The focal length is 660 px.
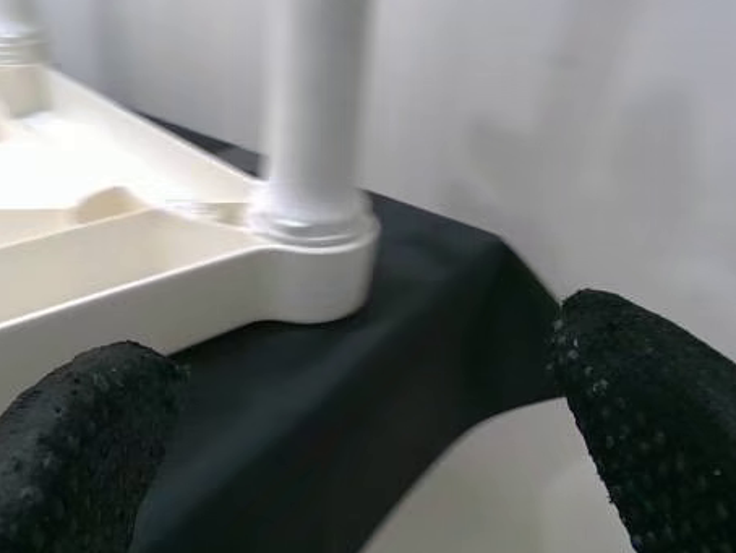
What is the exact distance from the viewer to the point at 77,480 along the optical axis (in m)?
0.065

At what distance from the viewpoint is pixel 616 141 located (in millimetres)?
344

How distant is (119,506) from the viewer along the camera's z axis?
0.075m

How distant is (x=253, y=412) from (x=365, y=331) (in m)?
0.070

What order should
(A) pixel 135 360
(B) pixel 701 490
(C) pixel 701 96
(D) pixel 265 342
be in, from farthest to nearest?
(C) pixel 701 96 > (D) pixel 265 342 > (A) pixel 135 360 > (B) pixel 701 490

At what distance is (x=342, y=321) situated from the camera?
0.899 feet

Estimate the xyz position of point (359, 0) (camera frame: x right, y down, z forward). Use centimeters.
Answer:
(-0.3, -9.7, 23.6)

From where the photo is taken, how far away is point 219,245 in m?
0.268

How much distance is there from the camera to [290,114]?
0.820 ft

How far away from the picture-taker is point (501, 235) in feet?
1.253

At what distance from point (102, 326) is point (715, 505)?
0.186 metres

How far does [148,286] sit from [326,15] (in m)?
0.112

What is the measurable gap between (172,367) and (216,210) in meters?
0.195

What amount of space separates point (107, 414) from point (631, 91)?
321 millimetres

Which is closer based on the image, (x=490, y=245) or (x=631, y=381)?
(x=631, y=381)

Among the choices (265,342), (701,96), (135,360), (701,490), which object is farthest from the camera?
(701,96)

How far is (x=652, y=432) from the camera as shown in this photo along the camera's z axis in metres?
0.076

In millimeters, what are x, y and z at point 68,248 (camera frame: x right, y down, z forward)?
(-113, -11, 244)

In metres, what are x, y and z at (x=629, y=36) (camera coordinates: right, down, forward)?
(0.124, -0.114, 0.325)

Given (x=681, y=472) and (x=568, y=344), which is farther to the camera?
(x=568, y=344)

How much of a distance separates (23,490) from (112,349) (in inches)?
1.29

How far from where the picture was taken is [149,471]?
8.7 centimetres

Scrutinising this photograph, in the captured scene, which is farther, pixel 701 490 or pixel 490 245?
pixel 490 245
